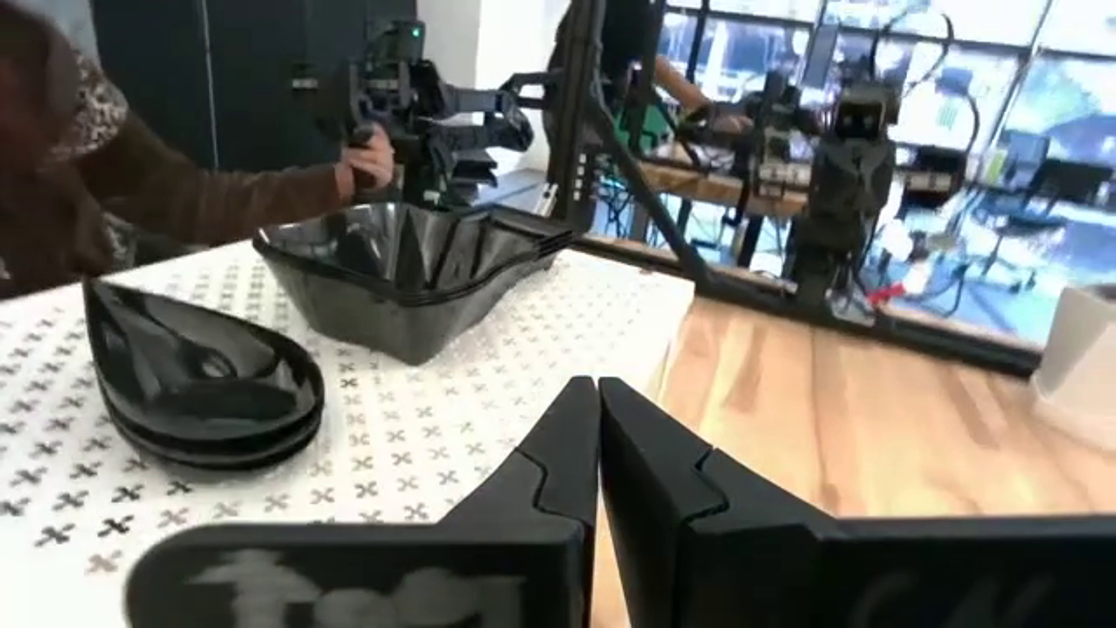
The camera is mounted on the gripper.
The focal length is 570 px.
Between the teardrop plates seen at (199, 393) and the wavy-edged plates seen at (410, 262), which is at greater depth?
My answer is the wavy-edged plates.
